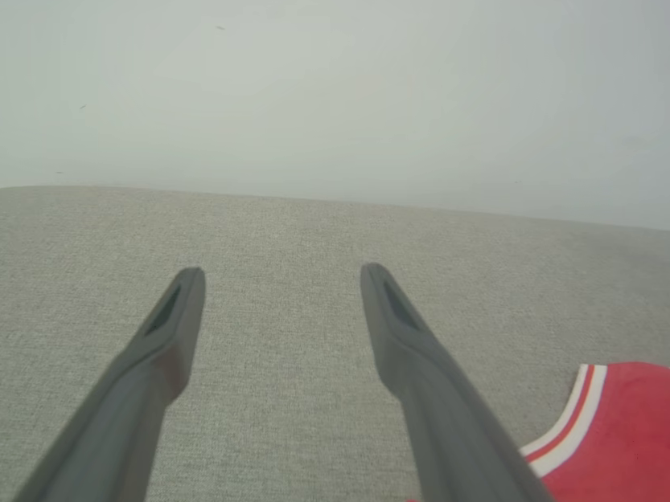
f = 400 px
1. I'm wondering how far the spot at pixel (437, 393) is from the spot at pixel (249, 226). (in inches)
13 inches
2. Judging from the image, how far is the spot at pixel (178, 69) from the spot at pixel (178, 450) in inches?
20 inches
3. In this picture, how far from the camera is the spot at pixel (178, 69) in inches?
21 inches
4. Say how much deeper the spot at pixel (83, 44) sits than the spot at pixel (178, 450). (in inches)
12 inches
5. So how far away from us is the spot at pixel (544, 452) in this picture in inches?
9 inches
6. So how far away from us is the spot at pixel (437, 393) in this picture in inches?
3 inches
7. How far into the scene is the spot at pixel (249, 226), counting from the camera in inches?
15 inches
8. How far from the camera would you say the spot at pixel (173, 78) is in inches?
21 inches
